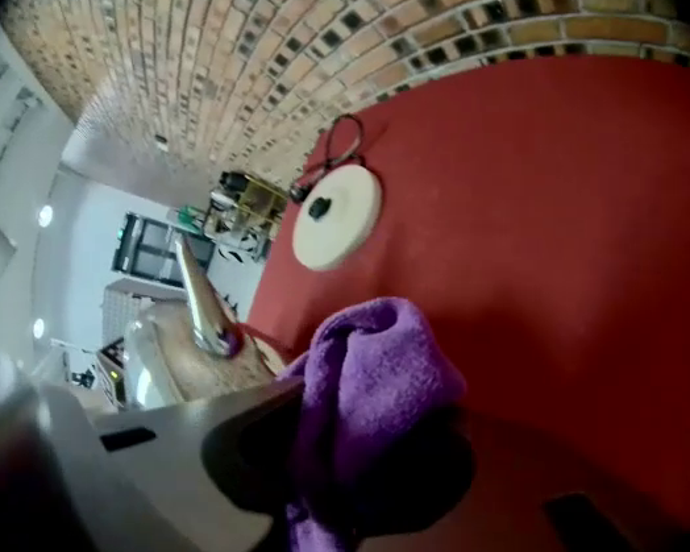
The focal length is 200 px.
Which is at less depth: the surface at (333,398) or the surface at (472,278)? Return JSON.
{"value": "surface at (333,398)"}
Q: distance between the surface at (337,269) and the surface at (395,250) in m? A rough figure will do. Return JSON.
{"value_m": 0.08}
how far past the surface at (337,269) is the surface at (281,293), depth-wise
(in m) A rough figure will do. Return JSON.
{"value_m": 0.09}
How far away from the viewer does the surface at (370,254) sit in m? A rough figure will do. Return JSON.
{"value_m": 0.21}
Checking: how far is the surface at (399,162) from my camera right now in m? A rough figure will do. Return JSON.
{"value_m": 0.22}
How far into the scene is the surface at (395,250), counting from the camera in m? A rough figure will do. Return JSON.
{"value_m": 0.19}
